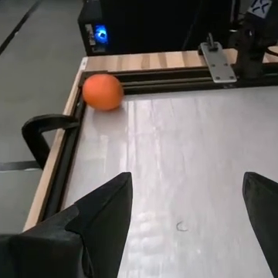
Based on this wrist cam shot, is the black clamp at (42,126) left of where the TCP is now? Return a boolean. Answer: True
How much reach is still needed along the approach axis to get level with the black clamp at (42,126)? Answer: 12.9 in
